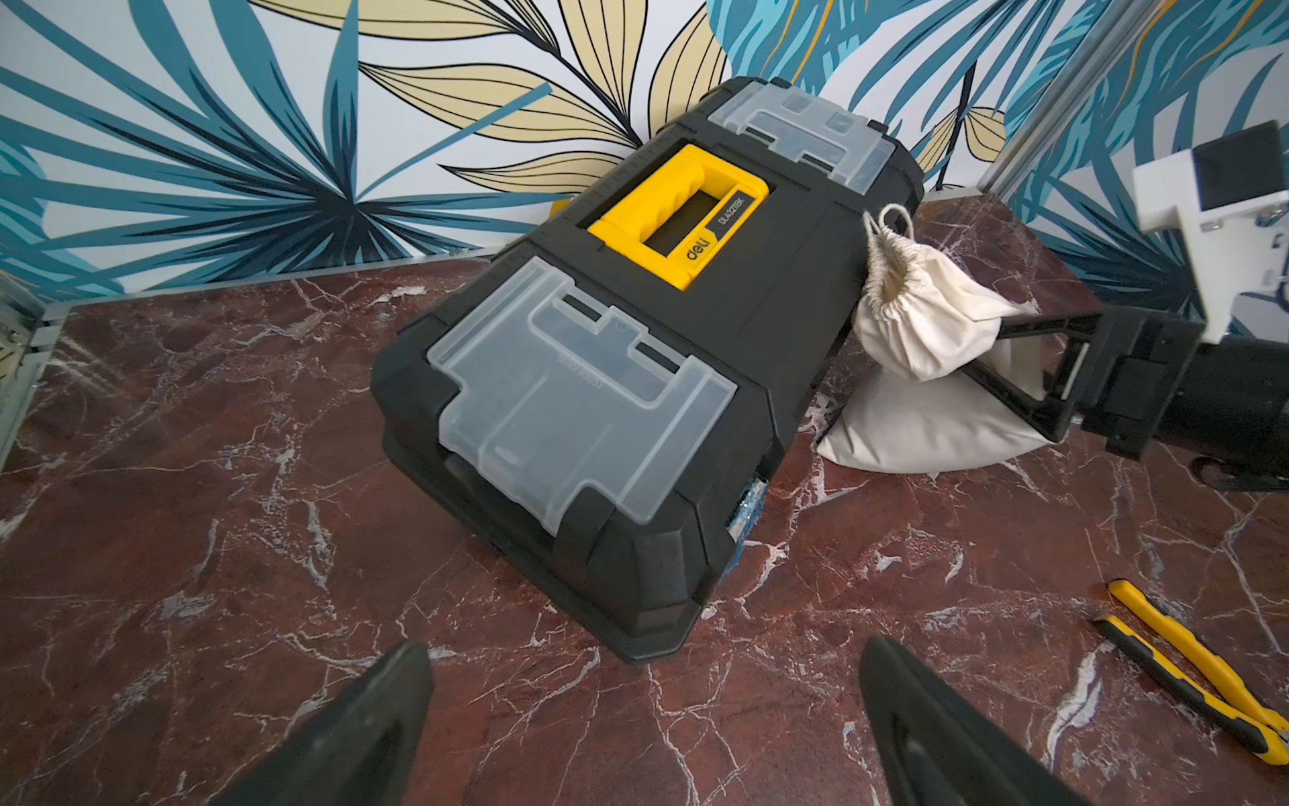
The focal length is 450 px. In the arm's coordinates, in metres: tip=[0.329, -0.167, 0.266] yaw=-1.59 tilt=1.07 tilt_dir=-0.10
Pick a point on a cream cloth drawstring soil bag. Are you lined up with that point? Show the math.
Cream cloth drawstring soil bag: pixel (928, 327)
Spot straight below the gripper: (592, 706)
Offset right in the image ≈ 0.175 m
Offset up in the image ≈ 0.165 m
Image right, in the arm's axes = (cos(yaw), sin(yaw)) = (cos(-1.59), sin(-1.59)) = (-0.019, -1.000)
Image up, in the arm's axes = (-sin(yaw), cos(yaw)) = (1.000, -0.019)
Move = offset right · image right + offset up · image up = 0.175 · (-0.019, -1.000) + 0.165 · (1.000, -0.019) = (0.162, -0.178) m
New position = tip + move = (0.329, -0.167) + (0.162, -0.178) = (0.491, -0.345) m
Length of the move = √(0.162² + (-0.178)²) = 0.241 m
Lined up (within 0.02 m)? 0.241 ≥ 0.02, so no
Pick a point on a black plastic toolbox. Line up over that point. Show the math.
Black plastic toolbox: pixel (629, 418)
Spot straight below the gripper: (592, 706)
Offset right in the image ≈ 0.003 m
Offset up in the image ≈ 0.097 m
Image right, in the arm's axes = (cos(yaw), sin(yaw)) = (cos(-1.59), sin(-1.59)) = (-0.019, -1.000)
Image up, in the arm's axes = (-sin(yaw), cos(yaw)) = (1.000, -0.019)
Move = offset right · image right + offset up · image up = 0.003 · (-0.019, -1.000) + 0.097 · (1.000, -0.019) = (0.097, -0.005) m
New position = tip + move = (0.329, -0.167) + (0.097, -0.005) = (0.426, -0.172) m
Length of the move = √(0.097² + (-0.005)²) = 0.097 m
Lined up before the move (within 0.02 m)? 0.097 ≥ 0.02, so no
